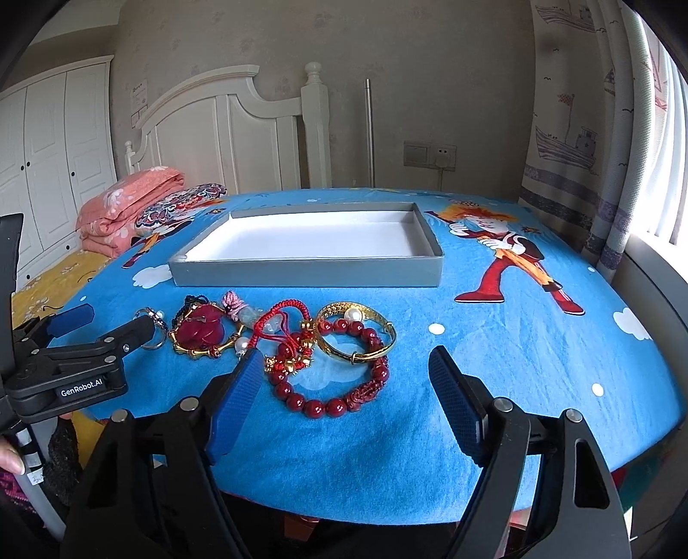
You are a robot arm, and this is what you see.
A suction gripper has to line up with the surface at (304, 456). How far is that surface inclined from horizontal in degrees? About 0 deg.
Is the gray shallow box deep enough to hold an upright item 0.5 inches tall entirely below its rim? Yes.
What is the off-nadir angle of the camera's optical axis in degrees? About 58 deg.
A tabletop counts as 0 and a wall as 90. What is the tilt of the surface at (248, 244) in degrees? About 4 deg.
